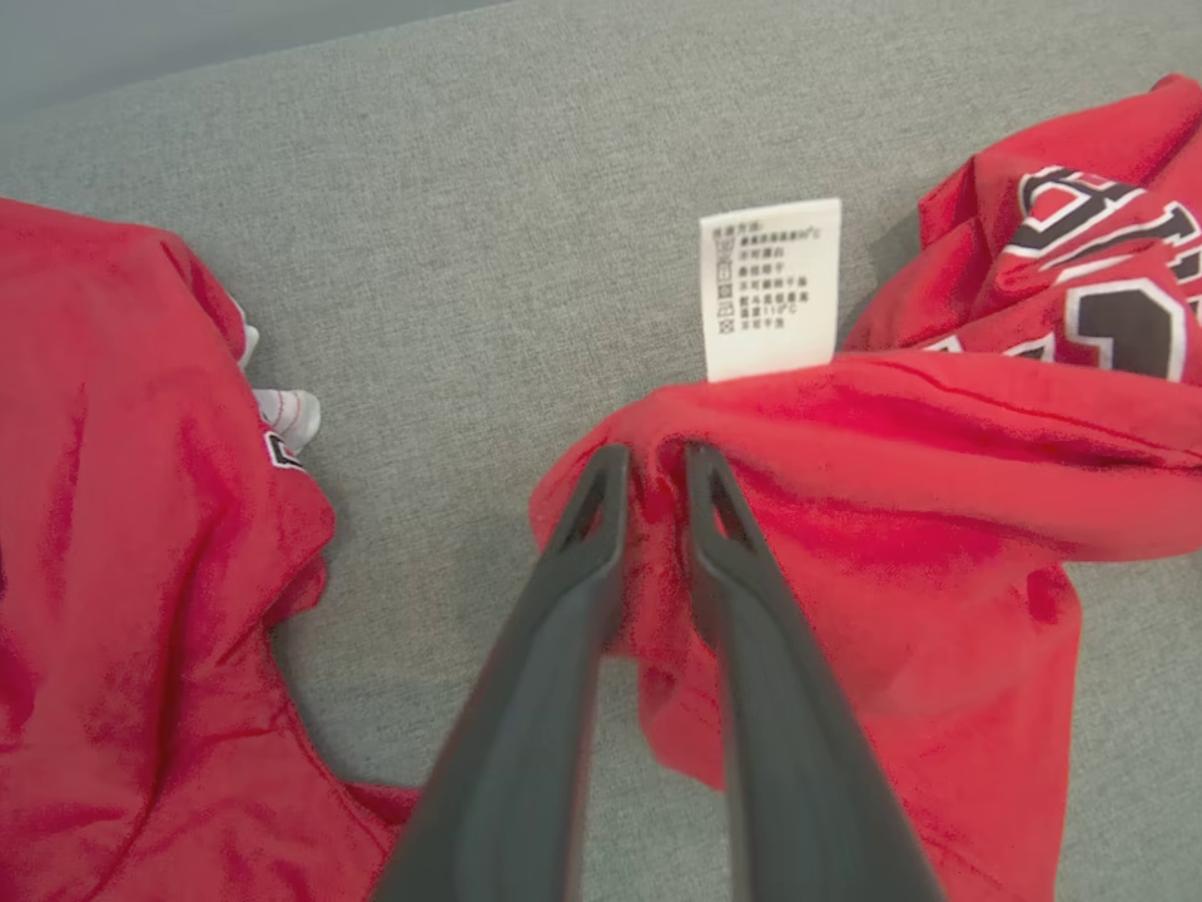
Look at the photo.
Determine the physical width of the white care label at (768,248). About 0.026 m.
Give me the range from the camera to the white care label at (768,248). 0.113 m from the camera.
